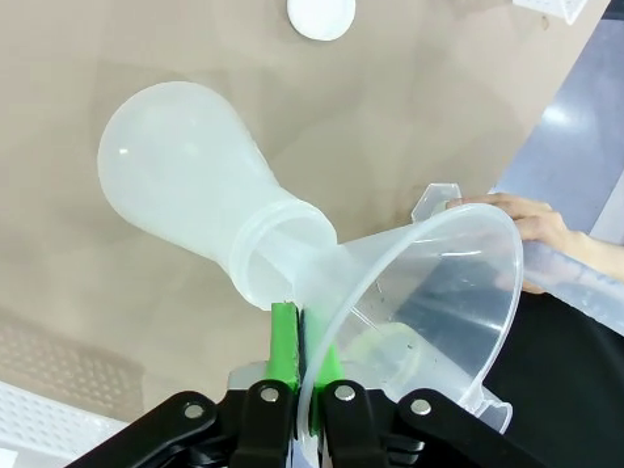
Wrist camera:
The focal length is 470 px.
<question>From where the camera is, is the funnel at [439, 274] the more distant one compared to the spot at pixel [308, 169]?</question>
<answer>No.</answer>
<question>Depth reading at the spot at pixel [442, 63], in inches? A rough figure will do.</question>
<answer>17</answer>
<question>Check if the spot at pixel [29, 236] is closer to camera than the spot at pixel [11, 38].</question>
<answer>No.</answer>
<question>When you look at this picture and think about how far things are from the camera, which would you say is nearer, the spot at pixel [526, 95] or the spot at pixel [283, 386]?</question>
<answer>spot at pixel [283, 386]</answer>
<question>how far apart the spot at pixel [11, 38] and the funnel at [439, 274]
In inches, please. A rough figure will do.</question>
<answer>10</answer>
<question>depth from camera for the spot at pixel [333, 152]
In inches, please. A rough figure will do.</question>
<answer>15</answer>
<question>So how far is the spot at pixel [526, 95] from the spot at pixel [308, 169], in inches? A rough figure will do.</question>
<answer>12</answer>
